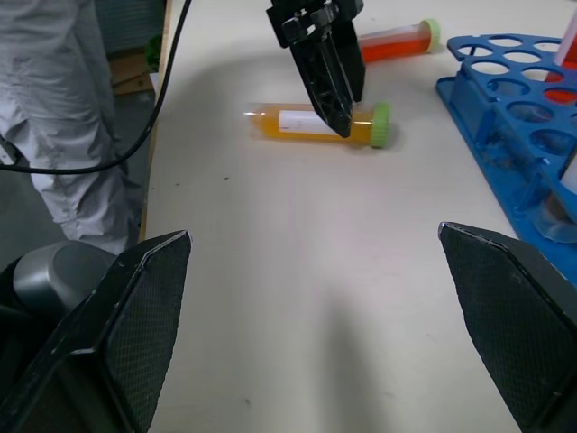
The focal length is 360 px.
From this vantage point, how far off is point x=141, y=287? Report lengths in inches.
2.7 in.
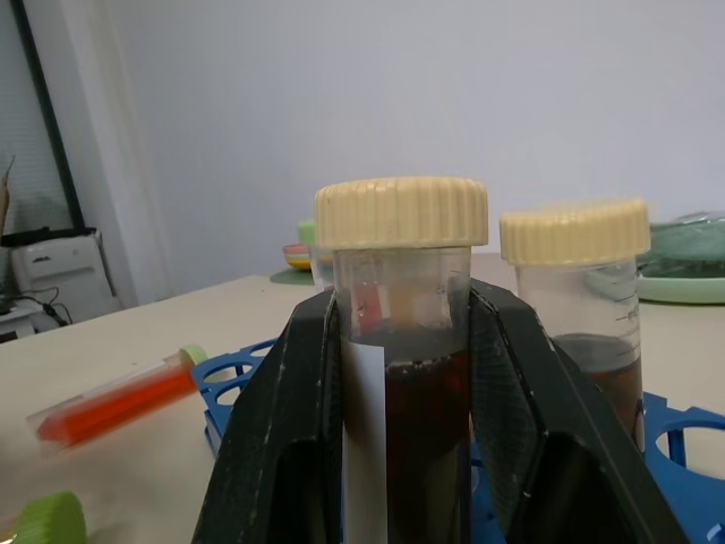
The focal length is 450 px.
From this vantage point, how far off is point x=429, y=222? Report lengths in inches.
2.9 in.
